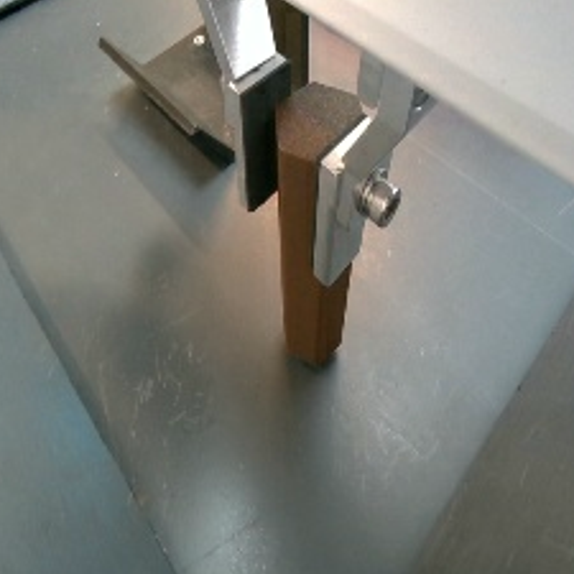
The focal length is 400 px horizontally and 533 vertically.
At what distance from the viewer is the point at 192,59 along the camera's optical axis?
0.332m

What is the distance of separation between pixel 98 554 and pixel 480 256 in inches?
9.06

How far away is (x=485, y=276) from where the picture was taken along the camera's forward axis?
235mm

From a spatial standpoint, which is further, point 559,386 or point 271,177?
point 559,386

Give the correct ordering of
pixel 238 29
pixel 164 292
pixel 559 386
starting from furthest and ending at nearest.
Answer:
pixel 164 292
pixel 559 386
pixel 238 29

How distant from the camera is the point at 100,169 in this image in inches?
11.33

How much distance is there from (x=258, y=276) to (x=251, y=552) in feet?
0.375

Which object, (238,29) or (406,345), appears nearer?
(238,29)

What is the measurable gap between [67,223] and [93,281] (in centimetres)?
4.7

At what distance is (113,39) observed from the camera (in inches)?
14.44

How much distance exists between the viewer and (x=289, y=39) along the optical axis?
292 mm

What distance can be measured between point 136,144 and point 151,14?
146mm

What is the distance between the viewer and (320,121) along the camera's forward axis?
0.139m

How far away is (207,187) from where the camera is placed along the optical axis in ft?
0.904

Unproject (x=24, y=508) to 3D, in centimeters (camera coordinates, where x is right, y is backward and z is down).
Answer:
(-10.0, -14.6, 6.3)

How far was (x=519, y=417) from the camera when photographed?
183mm

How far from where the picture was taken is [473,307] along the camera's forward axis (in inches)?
8.90

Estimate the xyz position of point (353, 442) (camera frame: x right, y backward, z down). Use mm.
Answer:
(32, -194, 57)

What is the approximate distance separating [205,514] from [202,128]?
0.171 m

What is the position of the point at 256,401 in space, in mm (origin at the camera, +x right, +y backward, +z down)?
(-16, -205, 45)

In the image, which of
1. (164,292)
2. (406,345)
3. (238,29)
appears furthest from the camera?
(164,292)

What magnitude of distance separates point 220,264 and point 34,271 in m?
0.120

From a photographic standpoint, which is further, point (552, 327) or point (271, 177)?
point (552, 327)
